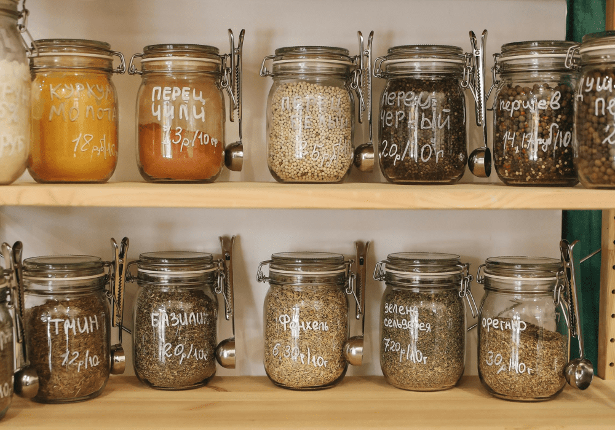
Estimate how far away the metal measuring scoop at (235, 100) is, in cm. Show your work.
Edge pixels: (231, 29), (229, 170)
Real size ≈ 23.5 cm
Apparent size = √((231 - 229)² + (170 - 29)²) = 141 px
Focal length ≈ 590 px
Depth = focal length · real size / apparent size = 590 · 23.5 / 141 = 98.3 cm
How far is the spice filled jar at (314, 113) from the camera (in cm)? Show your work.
Edge pixels: (308, 45), (308, 182)
Real size ≈ 21.4 cm
Apparent size = 182 - 45 = 137 px
Depth = focal length · real size / apparent size = 590 · 21.4 / 137 = 92.2 cm
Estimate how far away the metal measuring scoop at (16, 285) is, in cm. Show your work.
Edge pixels: (15, 242), (30, 398)
Real size ≈ 23.4 cm
Apparent size = √((30 - 15)² + (398 - 242)²) = 157 px
Depth = focal length · real size / apparent size = 590 · 23.4 / 157 = 87.9 cm
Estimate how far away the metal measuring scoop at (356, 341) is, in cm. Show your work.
Edge pixels: (362, 242), (352, 364)
Real size ≈ 22.2 cm
Apparent size = √((362 - 352)² + (364 - 242)²) = 122 px
Depth = focal length · real size / apparent size = 590 · 22.2 / 122 = 107.4 cm
